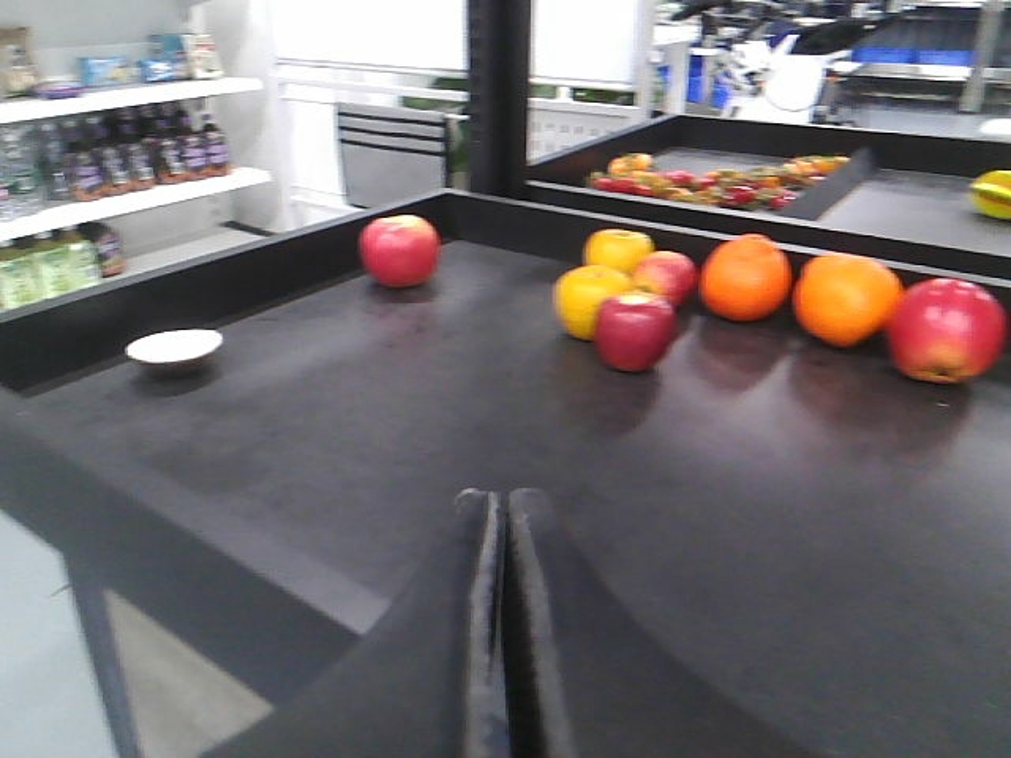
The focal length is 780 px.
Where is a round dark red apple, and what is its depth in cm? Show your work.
Position in the image: (637, 322)
Edge pixels: (596, 332), (675, 332)
Apparent size = 675 − 596 = 79 px
Real size ≈ 7.6 cm
Distance = focal length × real size ÷ apparent size = 780 × 7.6 ÷ 79 = 75.0 cm
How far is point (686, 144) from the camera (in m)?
1.835
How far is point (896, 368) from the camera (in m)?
0.792
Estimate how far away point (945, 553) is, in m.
0.531
